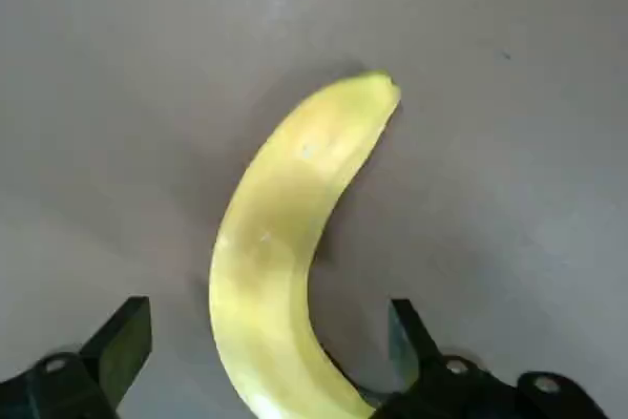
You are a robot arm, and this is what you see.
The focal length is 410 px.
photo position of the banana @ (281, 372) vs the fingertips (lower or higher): lower
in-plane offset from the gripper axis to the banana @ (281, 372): right by 3 millimetres / down by 33 millimetres
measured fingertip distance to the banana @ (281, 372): 33 millimetres
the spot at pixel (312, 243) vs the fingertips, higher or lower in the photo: higher
